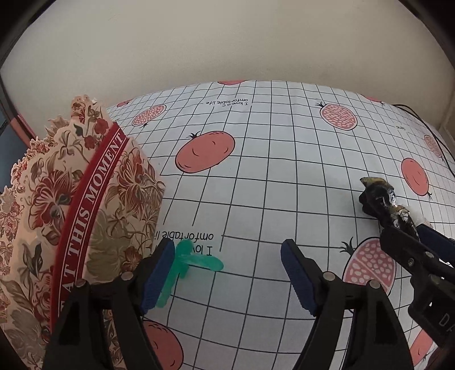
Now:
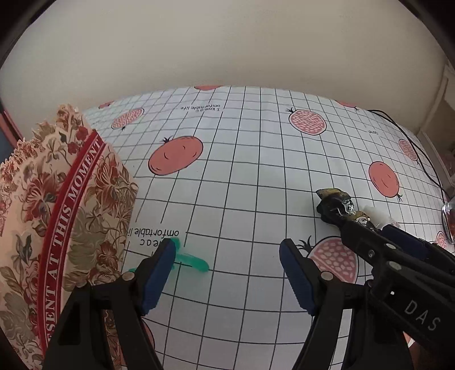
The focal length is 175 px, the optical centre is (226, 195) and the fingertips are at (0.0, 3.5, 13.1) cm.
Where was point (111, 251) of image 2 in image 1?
[137, 257]
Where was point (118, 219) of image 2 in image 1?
[144, 222]
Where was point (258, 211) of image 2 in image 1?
[299, 211]
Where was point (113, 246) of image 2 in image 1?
[138, 251]
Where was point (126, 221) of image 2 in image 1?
[153, 223]
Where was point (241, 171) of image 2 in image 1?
[279, 168]
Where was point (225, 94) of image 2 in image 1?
[251, 88]
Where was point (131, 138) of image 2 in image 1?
[154, 134]
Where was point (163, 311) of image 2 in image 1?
[195, 322]
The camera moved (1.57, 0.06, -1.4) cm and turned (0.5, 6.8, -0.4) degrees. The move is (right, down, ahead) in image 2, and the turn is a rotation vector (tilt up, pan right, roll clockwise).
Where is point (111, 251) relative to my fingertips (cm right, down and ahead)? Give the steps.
In image 1: (137, 257)
Lens distortion: too large to triangulate
Depth by eye ≈ 12.1 cm
Right of the camera ≈ -9.8 cm
Down from the camera ≈ 4.7 cm
Offset = (right, down, depth) − fingertips = (-9.8, 4.7, 12.1) − (0.0, 3.5, 13.1) = (-9.8, 1.2, -1.0) cm
Between the fingers? no
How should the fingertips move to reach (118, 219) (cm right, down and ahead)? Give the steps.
In image 1: (144, 222)
Lens distortion: too large to triangulate
Depth by eye ≈ 13.7 cm
Right of the camera ≈ -9.9 cm
Down from the camera ≈ 2.2 cm
Offset = (right, down, depth) − fingertips = (-9.9, 2.2, 13.7) − (0.0, 3.5, 13.1) = (-9.9, -1.3, 0.6) cm
Between the fingers? no
